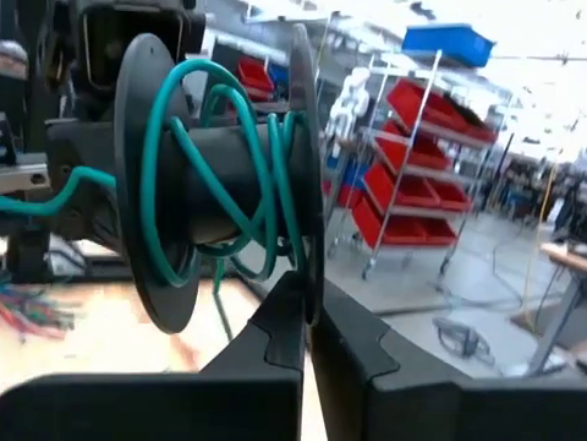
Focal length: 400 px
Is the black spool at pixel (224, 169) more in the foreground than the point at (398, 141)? Yes
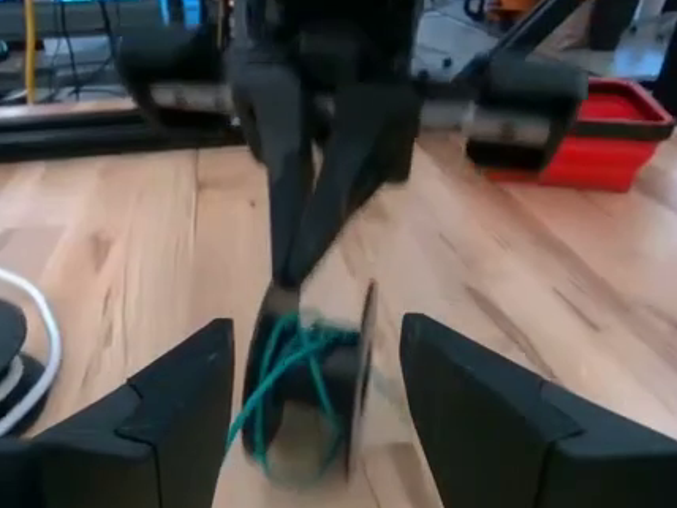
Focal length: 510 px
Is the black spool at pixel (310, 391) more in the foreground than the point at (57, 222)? Yes
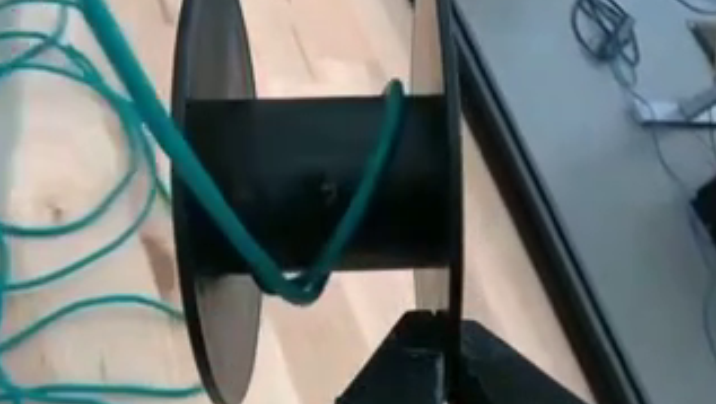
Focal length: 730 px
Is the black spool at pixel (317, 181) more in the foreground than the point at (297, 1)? Yes
